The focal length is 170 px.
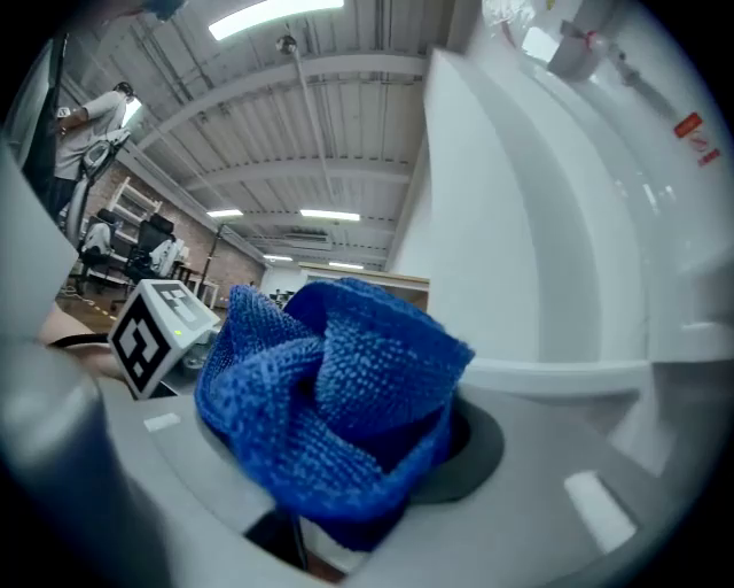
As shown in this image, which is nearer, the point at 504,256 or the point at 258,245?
the point at 504,256

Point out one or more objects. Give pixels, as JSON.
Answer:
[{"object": "cloth", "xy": [332, 402]}]

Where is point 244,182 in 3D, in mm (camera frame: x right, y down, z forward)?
(-2407, -2196, 2752)

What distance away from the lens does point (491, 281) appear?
12.79 inches

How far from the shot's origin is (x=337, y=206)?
136.87 inches

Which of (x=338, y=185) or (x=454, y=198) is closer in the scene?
(x=454, y=198)

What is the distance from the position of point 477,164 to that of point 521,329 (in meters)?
0.457

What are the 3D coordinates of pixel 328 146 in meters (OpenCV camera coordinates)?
(-0.538, -2.190, 2.156)

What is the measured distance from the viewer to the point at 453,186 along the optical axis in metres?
0.553

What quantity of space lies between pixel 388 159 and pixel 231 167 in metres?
2.977

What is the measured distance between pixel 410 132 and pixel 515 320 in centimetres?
268.5

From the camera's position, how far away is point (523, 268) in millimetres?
232

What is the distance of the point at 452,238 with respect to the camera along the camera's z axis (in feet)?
1.793

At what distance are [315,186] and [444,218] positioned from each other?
310.4cm

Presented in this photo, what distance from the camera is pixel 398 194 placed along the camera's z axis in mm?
2931

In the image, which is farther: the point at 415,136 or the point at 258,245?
the point at 258,245

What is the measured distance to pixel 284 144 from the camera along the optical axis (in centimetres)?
209.5

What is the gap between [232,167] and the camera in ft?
8.000
